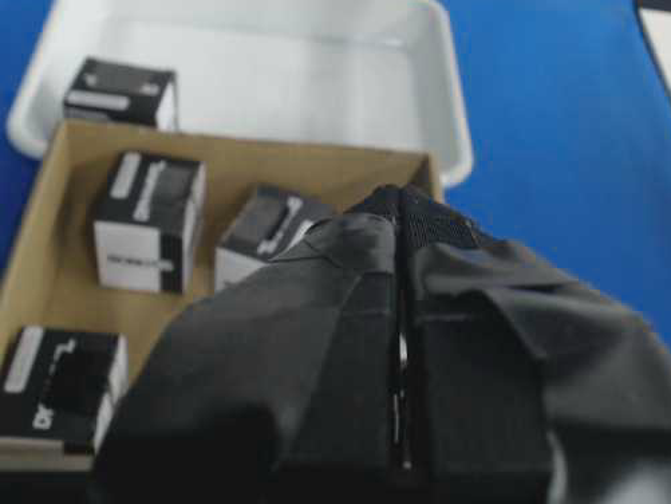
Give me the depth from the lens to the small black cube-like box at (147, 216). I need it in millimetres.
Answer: Approximately 449 millimetres.
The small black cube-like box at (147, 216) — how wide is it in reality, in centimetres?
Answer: Just about 5.9 centimetres.
